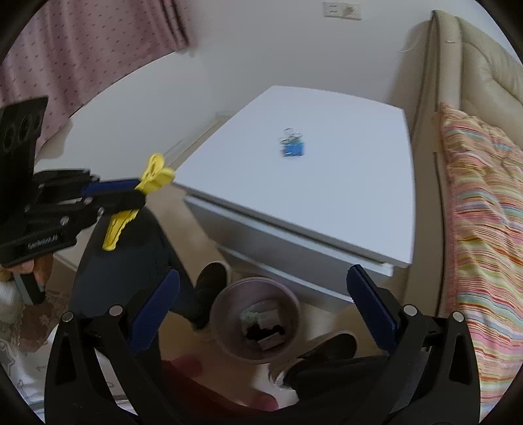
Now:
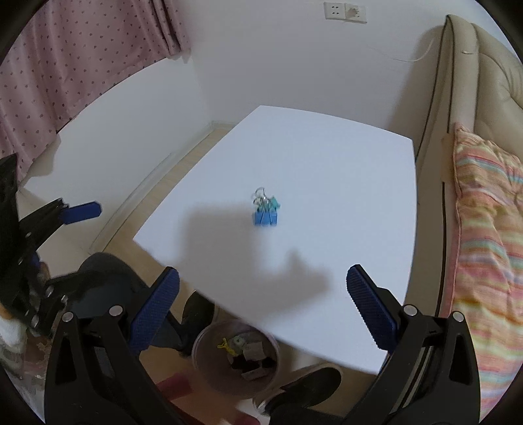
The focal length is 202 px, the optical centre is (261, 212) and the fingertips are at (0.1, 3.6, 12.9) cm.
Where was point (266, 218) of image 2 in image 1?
[294, 150]
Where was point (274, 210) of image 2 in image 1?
[301, 145]
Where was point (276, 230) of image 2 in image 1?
[303, 159]
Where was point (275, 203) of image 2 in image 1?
[301, 141]
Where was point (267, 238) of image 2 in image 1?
[296, 164]
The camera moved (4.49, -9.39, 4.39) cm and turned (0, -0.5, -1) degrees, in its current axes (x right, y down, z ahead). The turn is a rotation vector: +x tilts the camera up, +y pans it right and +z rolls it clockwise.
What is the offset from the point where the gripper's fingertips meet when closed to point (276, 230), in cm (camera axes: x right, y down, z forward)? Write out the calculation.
In image 1: (303, 159)
Lens distortion: small
Corrected for the turn = (303, 159) rotated by (0, 0.5, 1) degrees = (306, 160)
Parallax in y = 160 - 230 = -70 px
Pixels from centre = 160 - 212 = -52 px
Depth = (focal length * move down - pixels from centre * move ahead) / parallax = (202 * (-9.39) - (-52) * 4.39) / (-70) = (-1896.78 - (-228.28)) / (-70) = -1668.5 / (-70) = 23.8 cm
Right of the camera = (x - centre x) * depth / focal length = (276 - 261) * 23.8 / 202 = 1.8 cm
Down from the camera = (y - centre y) * depth / focal length = (230 - 212) * 23.8 / 202 = 2.1 cm
Offset = (right, down, depth) - fingertips = (1.8, 2.1, 23.8) - (0.1, 3.6, 12.9) = (1.7, -1.5, 10.9) cm
Between the fingers? no
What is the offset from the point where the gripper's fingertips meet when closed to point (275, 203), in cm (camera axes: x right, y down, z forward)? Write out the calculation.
In image 1: (301, 141)
Lens distortion: too large to triangulate
Depth by eye ≈ 23.9 cm
Right of the camera = (x - centre x) * depth / focal length = (275 - 261) * 23.9 / 202 = 1.7 cm
Down from the camera = (y - centre y) * depth / focal length = (203 - 212) * 23.9 / 202 = -1.1 cm
Offset = (right, down, depth) - fingertips = (1.7, -1.1, 23.9) - (0.1, 3.6, 12.9) = (1.6, -4.7, 11.0) cm
Between the fingers? no
